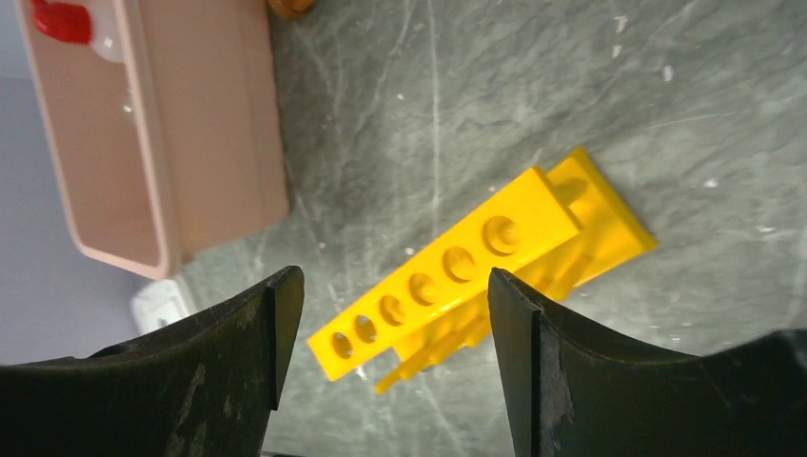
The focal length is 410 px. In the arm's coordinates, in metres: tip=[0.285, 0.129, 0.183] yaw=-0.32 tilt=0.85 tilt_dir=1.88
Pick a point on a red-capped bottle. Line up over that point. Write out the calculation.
Red-capped bottle: at (60, 21)
Going straight down, the gripper lands at: (492, 232)
Gap right in the picture ≈ -0.390 m
Gap up in the picture ≈ 0.150 m
Picture right, in the arm's axes = (cos(yaw), sin(yaw)) = (cos(-0.32), sin(-0.32)) = (0.949, -0.315)
Picture up, in the arm's axes = (-sin(yaw), cos(yaw)) = (0.315, 0.949)
Move = gap right × picture right + gap up × picture up = -0.390 × (0.949, -0.315) + 0.150 × (0.315, 0.949) = (-0.323, 0.265) m
New position = tip + move = (0.285, 0.129) + (-0.323, 0.265) = (-0.038, 0.394) m
Length of the move = √((-0.323)² + 0.265²) = 0.418 m
Lined up before moving (within 0.02 m)? 0.418 ≥ 0.02, so no
